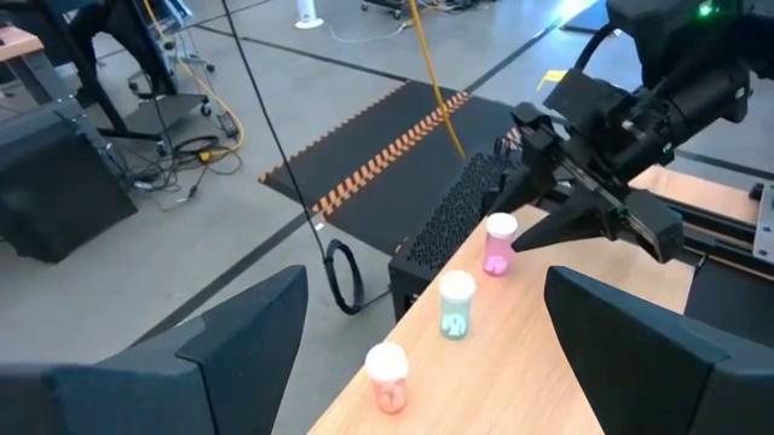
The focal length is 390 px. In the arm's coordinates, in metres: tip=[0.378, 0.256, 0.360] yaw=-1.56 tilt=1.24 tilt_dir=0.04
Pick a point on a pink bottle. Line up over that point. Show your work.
Pink bottle: at (501, 222)
Where the gripper would land: below the image
Error right in the image ≈ 0.076 m
Error up in the image ≈ 0.194 m
Image right, in the arm's axes = (cos(yaw), sin(yaw)) = (cos(-1.56), sin(-1.56)) = (0.011, -1.000)
Image up, in the arm's axes = (-sin(yaw), cos(yaw)) = (1.000, 0.011)
Move = error right · image right + error up · image up = 0.076 · (0.011, -1.000) + 0.194 · (1.000, 0.011) = (0.195, -0.074) m
Target = tip + move = (0.378, 0.256) + (0.195, -0.074) = (0.573, 0.182) m
Length of the move = √(0.195² + (-0.074)²) = 0.209 m
Lined up to begin with (within 0.02 m)? 0.209 ≥ 0.02, so no
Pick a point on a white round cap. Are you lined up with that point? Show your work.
White round cap: at (385, 358)
Where the gripper would land: below the image
Error right in the image ≈ -0.025 m
Error up in the image ≈ 0.068 m
Image right, in the arm's axes = (cos(yaw), sin(yaw)) = (cos(-1.56), sin(-1.56)) = (0.011, -1.000)
Image up, in the arm's axes = (-sin(yaw), cos(yaw)) = (1.000, 0.011)
Move = error right · image right + error up · image up = -0.025 · (0.011, -1.000) + 0.068 · (1.000, 0.011) = (0.068, 0.026) m
Target = tip + move = (0.378, 0.256) + (0.068, 0.026) = (0.446, 0.282) m
Length of the move = √(0.068² + 0.026²) = 0.073 m
Lined up (within 0.02 m)? 0.073 ≥ 0.02, so no
